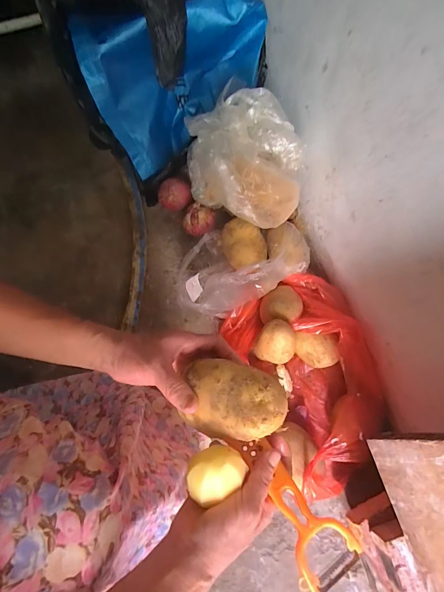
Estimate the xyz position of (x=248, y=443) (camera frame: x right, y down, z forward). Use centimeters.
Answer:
(2.8, 15.8, 34.8)

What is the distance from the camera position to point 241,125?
21.56 inches

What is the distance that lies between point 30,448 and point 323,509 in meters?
0.529

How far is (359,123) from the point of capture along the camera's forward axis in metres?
0.497

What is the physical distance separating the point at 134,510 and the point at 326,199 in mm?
593

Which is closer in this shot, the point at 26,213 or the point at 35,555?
the point at 35,555

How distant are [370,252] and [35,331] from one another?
0.528m

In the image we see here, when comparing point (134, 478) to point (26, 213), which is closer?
point (134, 478)

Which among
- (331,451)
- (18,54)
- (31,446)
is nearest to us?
(31,446)

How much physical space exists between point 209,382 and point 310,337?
34.9cm

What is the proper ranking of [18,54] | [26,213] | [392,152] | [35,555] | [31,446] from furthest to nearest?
[18,54], [26,213], [392,152], [31,446], [35,555]

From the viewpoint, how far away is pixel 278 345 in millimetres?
592

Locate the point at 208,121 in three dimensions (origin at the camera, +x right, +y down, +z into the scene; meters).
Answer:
(-0.027, -0.311, 0.569)

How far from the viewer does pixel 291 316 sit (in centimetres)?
61.9

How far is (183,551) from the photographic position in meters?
0.282

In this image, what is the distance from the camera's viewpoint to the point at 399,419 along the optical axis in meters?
0.563

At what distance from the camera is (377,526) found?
470 mm

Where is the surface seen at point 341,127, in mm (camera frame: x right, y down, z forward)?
(196, -281, 540)

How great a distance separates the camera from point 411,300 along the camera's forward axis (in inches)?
20.15

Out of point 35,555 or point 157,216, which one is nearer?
point 35,555

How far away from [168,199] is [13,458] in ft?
1.858

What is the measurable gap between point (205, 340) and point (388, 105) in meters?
0.392

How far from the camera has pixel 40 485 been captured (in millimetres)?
283
